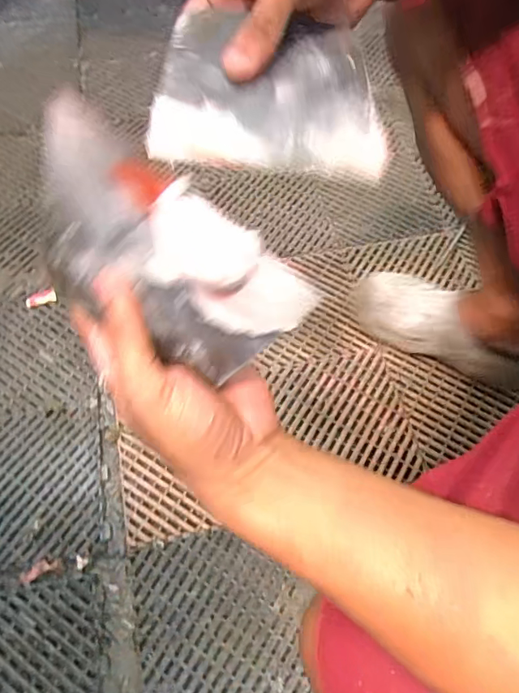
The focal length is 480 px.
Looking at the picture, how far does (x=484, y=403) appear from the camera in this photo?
0.706m

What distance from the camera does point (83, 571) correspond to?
1.938ft

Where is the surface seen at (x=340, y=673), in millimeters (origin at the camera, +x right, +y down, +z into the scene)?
(45, 179, 265)

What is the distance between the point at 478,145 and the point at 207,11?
0.259 metres

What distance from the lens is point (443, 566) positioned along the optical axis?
0.223 meters

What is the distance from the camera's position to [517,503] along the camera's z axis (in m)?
0.292

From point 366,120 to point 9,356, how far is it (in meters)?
0.624

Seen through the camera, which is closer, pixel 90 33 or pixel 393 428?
pixel 393 428

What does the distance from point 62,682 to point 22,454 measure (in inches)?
10.70

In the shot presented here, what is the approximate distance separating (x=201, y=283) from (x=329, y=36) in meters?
0.204

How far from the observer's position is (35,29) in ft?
3.422

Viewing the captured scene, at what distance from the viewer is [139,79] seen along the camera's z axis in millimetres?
1022

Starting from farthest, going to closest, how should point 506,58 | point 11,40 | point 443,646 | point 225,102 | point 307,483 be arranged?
point 11,40 → point 506,58 → point 225,102 → point 307,483 → point 443,646

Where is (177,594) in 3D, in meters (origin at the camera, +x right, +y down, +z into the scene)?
(-0.098, 0.295, 0.577)

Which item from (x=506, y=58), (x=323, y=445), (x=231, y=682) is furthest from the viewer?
(x=323, y=445)

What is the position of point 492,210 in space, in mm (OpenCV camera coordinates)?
(223, -130, 462)

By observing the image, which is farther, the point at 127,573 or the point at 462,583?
the point at 127,573

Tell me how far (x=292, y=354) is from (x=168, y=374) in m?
0.501

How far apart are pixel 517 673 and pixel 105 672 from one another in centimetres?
50.4

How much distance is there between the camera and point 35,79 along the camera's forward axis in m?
1.042

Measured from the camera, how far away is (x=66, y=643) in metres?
0.555

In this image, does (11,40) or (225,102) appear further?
(11,40)

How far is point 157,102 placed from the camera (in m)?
0.284
